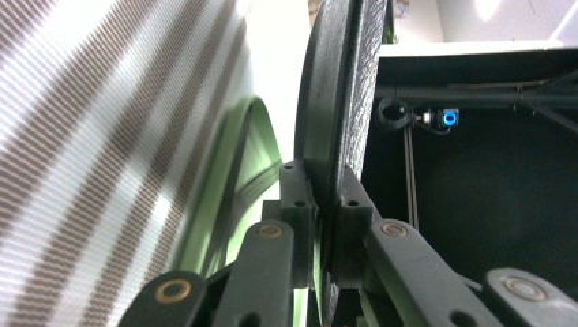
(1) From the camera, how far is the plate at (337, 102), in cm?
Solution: I'd say 7.9 centimeters.
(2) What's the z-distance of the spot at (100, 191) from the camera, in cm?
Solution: Close to 9.1 centimeters.
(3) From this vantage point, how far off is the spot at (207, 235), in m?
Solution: Estimated at 0.148 meters.
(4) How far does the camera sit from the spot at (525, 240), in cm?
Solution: That's 111.1 centimeters.
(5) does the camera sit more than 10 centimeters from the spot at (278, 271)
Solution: no
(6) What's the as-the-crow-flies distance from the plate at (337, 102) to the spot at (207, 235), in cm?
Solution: Approximately 10.1 centimeters.
